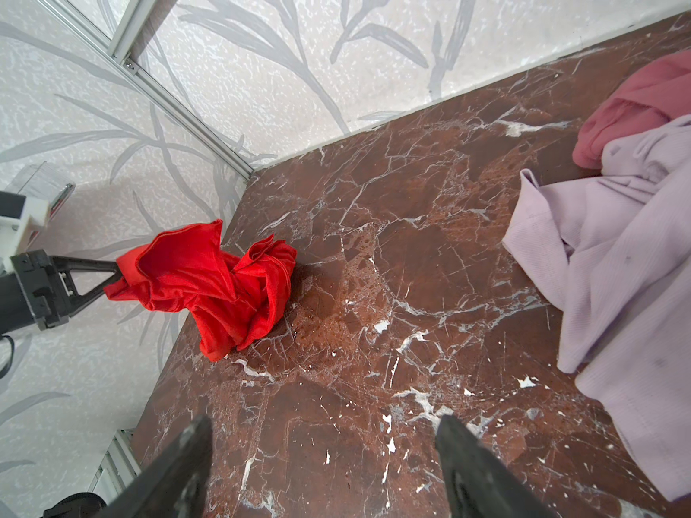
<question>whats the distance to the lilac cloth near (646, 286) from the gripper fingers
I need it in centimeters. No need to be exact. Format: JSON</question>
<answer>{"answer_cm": 24}</answer>
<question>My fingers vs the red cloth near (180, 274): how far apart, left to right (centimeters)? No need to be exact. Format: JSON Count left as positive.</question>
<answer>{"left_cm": 19}</answer>
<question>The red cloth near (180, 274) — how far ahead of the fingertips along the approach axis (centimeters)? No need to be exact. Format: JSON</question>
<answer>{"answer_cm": 30}</answer>
